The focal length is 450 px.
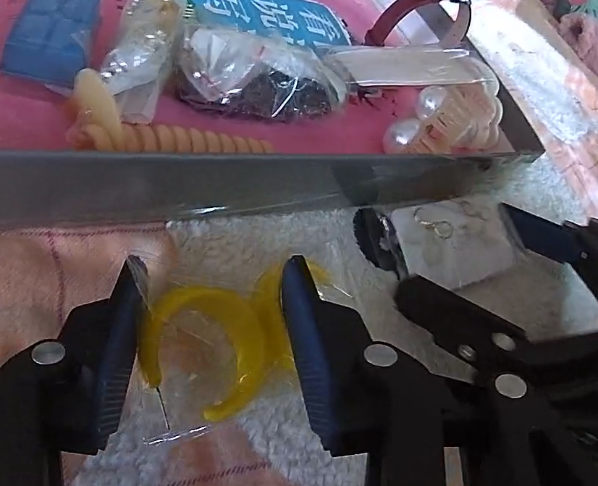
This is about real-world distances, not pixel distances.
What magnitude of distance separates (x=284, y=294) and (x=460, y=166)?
11.6cm

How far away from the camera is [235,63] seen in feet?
0.50

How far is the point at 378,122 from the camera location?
22.6 centimetres

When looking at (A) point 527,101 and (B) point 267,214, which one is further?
(A) point 527,101

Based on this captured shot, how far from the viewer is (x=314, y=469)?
4.95 inches

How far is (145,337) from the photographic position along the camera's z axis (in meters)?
0.11

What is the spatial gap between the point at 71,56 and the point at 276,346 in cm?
11.2

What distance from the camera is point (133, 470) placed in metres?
0.10

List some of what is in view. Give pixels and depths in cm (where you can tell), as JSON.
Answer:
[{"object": "clear crinkly bag", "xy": [206, 347]}, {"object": "beige spiral hair tie", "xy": [141, 137]}, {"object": "shallow grey cardboard tray", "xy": [213, 187], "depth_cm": 12.8}, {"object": "blue block-patterned case", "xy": [51, 35], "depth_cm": 12.0}]

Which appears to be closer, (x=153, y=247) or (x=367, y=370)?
(x=367, y=370)

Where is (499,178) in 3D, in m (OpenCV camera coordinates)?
(0.117, -0.032, 0.238)

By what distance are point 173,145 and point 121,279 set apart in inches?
2.00

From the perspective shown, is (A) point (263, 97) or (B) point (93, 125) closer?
(B) point (93, 125)

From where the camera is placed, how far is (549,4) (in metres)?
0.87

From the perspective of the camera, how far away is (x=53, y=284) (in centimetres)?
11.3

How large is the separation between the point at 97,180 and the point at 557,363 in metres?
0.15

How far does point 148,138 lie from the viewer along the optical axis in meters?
0.13

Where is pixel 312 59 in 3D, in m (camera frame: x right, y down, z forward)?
(0.007, -0.076, 0.175)
